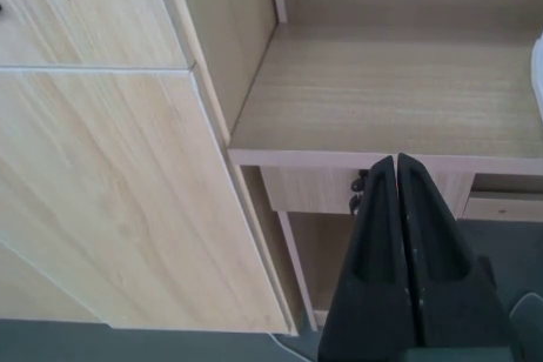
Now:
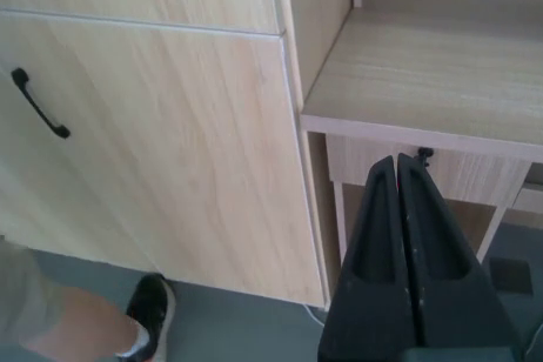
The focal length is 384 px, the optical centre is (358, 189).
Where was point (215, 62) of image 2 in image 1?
[121, 103]
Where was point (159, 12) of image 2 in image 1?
[43, 54]
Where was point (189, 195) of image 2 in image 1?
[121, 242]
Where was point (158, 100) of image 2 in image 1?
[63, 148]
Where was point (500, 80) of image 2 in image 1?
[435, 89]
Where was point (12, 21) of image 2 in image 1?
out of view
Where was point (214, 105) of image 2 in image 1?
[129, 147]
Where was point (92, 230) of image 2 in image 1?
[16, 290]
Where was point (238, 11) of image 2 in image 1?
[135, 47]
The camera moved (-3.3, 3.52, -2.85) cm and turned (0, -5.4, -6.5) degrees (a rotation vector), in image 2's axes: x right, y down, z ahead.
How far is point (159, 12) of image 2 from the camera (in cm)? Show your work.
Same point in image 1: (43, 54)
Lens distortion: too large to triangulate
Depth ≈ 43.5 cm
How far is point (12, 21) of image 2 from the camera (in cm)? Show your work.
Same point in image 1: out of view, so can't triangulate
Depth ≈ 47.4 cm
